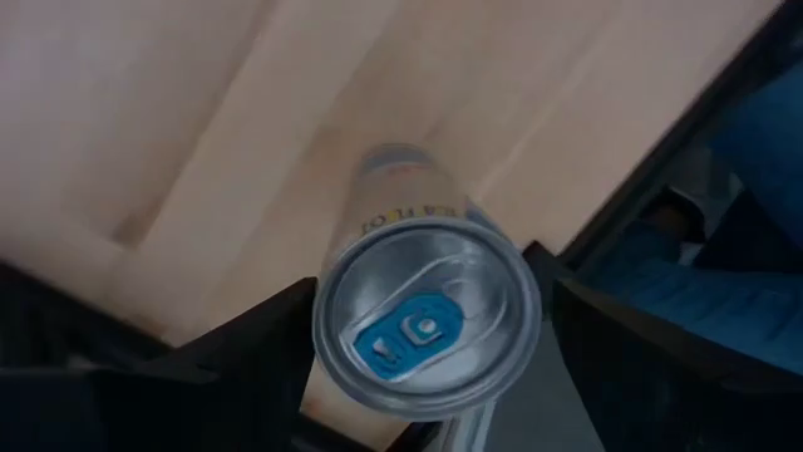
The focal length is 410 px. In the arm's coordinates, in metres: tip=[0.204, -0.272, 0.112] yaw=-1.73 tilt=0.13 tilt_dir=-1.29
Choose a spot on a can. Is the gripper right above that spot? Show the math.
Can: at (428, 308)
Going straight down, the gripper lands at: (441, 300)
Error right in the image ~ -0.006 m
Error up in the image ~ 0.005 m
Image right, in the arm's axes = (cos(yaw), sin(yaw)) = (cos(-1.73), sin(-1.73)) = (-0.159, -0.987)
Image up, in the arm's axes = (-sin(yaw), cos(yaw)) = (0.987, -0.159)
Move = error right * image right + error up * image up = -0.006 * (-0.159, -0.987) + 0.005 * (0.987, -0.159) = (0.006, 0.005) m
Goal = tip + move = (0.204, -0.272) + (0.006, 0.005) = (0.210, -0.267) m
Distance to move = sqrt(0.006**2 + 0.005**2) = 0.008 m
Lined up (within 0.02 m)? 0.008 < 0.02, so yes
